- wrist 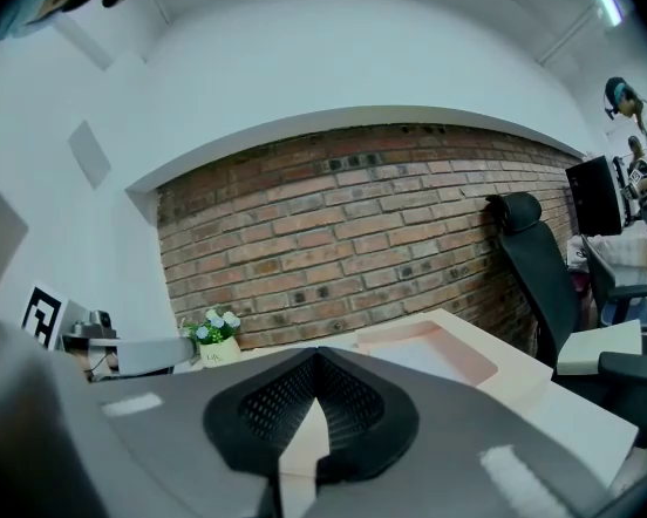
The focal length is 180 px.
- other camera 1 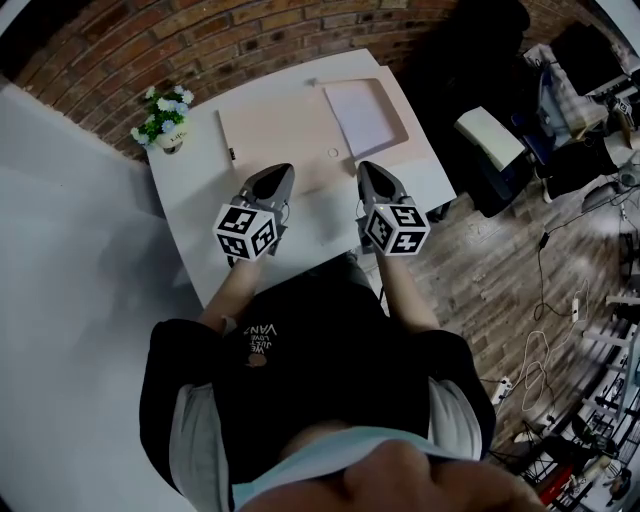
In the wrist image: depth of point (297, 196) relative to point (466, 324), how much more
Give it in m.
Approximately 0.269 m.
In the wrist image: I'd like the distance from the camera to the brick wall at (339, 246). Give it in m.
Its depth is about 0.558 m.
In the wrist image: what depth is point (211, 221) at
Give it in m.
The depth is 0.552 m.
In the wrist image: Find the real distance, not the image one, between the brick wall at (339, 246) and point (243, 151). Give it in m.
I get 0.492 m.
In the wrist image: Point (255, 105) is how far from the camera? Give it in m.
0.410 m.
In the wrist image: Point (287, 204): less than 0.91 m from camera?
yes
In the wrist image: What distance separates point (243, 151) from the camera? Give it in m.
I'd say 0.556 m.
